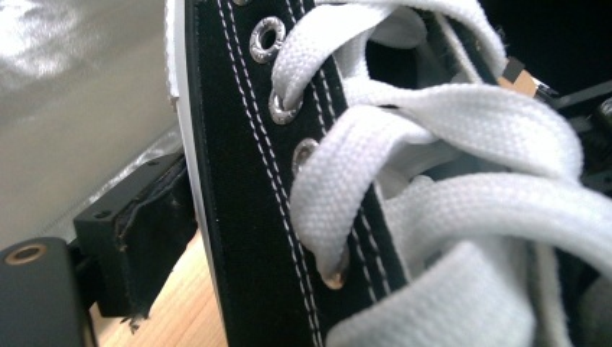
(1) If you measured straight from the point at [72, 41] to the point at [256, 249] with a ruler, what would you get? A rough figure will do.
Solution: 0.34 m
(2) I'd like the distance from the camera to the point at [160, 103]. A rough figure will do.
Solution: 0.29 m
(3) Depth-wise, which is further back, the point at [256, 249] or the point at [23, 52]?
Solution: the point at [23, 52]
